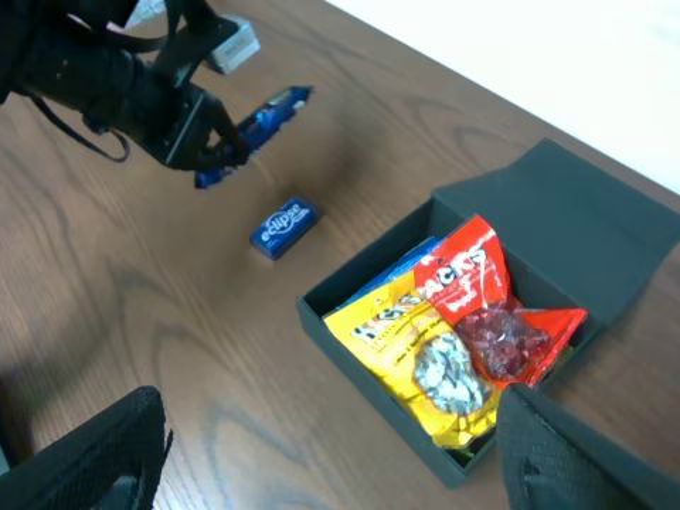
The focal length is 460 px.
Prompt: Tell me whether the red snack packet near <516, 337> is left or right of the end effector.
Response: Right.

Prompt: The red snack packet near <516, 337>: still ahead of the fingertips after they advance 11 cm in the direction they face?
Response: Yes.

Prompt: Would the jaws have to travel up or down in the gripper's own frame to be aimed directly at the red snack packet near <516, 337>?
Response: Down.

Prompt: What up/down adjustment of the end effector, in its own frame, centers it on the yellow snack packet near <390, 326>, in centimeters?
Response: 15.3 cm down.

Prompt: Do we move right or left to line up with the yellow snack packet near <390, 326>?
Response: Right.

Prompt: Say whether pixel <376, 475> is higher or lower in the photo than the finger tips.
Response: Lower.

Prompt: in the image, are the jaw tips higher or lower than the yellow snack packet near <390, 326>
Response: Lower.

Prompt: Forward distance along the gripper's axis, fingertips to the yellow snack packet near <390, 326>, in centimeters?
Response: Approximately 26.6 cm.

